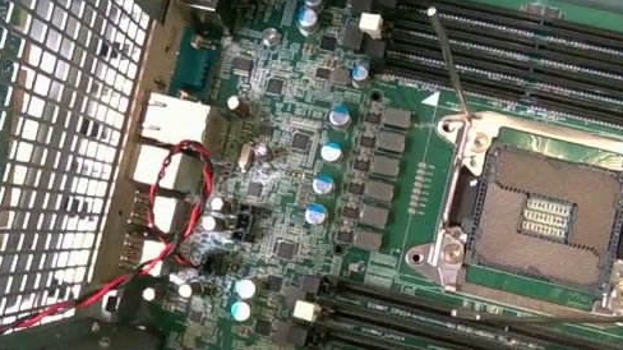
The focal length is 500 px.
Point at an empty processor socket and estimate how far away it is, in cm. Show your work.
Location: (550, 217)
Opposite edges: (477, 202), (618, 235)
Span in pixels = √((618 - 477)² + (235 - 202)²) = 145 px
Physical span ≈ 5.8 cm
Depth = focal length · physical span / span in pixels = 500 · 5.8 / 145 = 20.0 cm
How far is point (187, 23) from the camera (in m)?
0.207
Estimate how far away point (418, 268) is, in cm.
20.8
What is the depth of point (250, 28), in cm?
21.9
